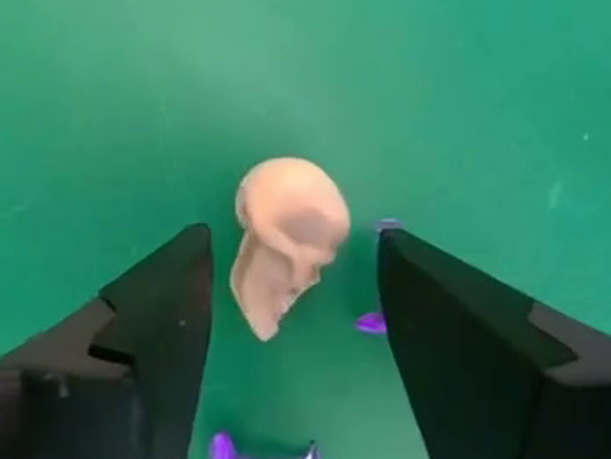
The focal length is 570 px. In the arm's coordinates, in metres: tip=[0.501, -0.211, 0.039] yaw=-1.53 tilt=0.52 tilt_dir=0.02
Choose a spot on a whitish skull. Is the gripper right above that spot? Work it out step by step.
Whitish skull: at (287, 257)
Spot straight below the gripper: (295, 250)
Error right in the image ≈ -0.001 m
Error up in the image ≈ -0.001 m
Image right, in the arm's axes = (cos(yaw), sin(yaw)) = (cos(-1.53), sin(-1.53)) = (0.041, -0.999)
Image up, in the arm's axes = (-sin(yaw), cos(yaw)) = (0.999, 0.041)
Move = error right · image right + error up · image up = -0.001 · (0.041, -0.999) + (-0.001) · (0.999, 0.041) = (-0.001, 0.001) m
Target = tip + move = (0.501, -0.211) + (-0.001, 0.001) = (0.500, -0.210) m
Length of the move = √((-0.001)² + 0.001²) = 0.001 m
Lined up (within 0.02 m)? 0.001 < 0.02, so yes
